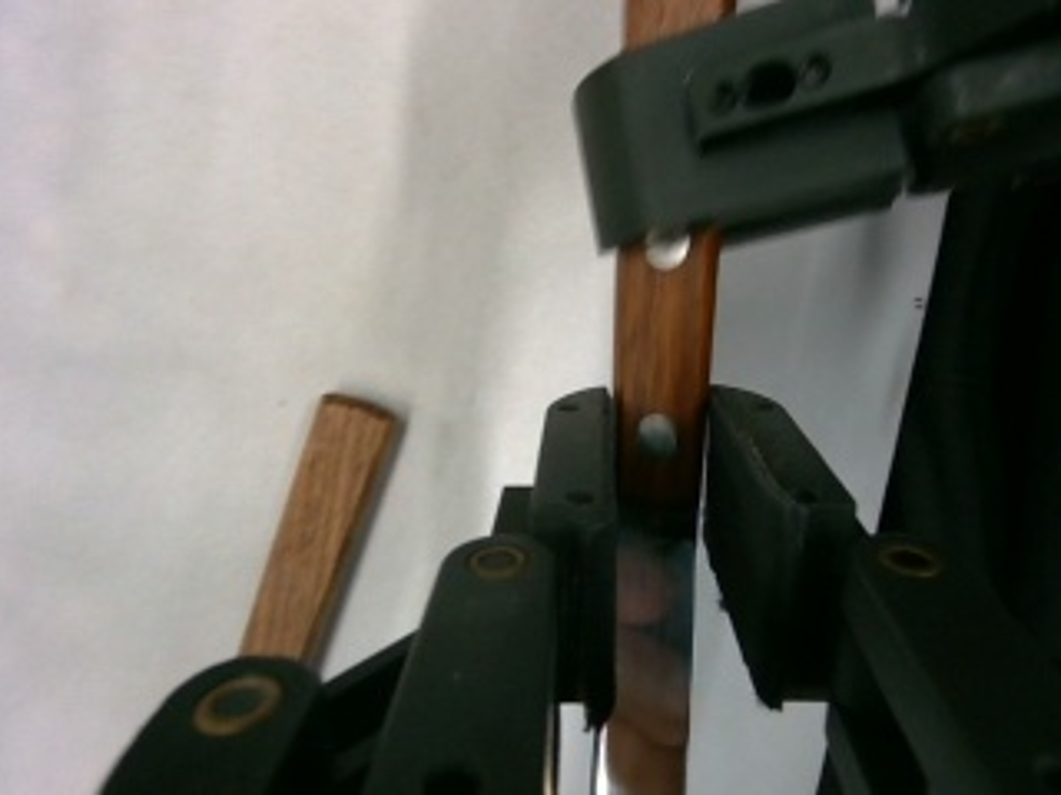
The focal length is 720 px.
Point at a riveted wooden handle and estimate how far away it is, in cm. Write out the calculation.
Pixel: (343, 458)
Opposite edges: (283, 521), (353, 544)
Size in pixels = sqrt((353 - 283)^2 + (544 - 521)^2) = 74 px
Real size: about 1.5 cm
Depth = focal length * real size / size in pixels = 720 * 1.5 / 74 = 14.6 cm
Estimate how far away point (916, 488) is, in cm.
20.7
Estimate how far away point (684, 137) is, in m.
0.077
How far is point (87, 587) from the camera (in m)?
0.154
